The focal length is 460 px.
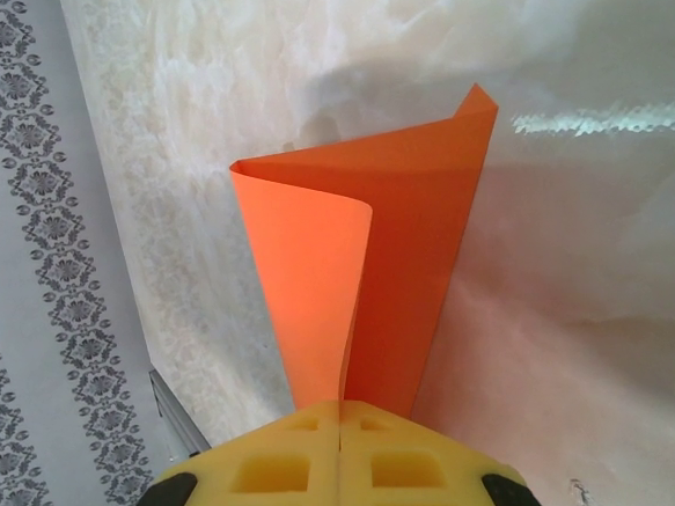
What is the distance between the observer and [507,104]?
0.10 m

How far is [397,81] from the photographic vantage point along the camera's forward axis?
0.12 meters

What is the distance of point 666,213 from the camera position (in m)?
0.08

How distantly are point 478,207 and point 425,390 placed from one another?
0.07 m

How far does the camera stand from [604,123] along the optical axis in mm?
82

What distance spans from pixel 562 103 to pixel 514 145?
13mm

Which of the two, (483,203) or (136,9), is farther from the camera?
(136,9)

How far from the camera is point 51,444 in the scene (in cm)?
63.4

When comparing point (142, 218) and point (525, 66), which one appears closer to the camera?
point (525, 66)

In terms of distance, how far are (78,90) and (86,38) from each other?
15.5 cm

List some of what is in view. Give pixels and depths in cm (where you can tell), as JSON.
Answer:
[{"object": "curled paper", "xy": [408, 270]}, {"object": "tabletop", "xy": [570, 316], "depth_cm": 9.7}]

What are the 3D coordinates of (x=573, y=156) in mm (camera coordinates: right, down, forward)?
(46, -19, 88)

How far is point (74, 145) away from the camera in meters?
0.58

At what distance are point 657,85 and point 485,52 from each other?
35mm

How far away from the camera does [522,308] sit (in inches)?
4.18

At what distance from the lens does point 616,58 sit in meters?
0.08

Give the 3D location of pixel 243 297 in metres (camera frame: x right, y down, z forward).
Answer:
(-0.053, 0.025, 0.257)

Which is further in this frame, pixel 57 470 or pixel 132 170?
pixel 57 470
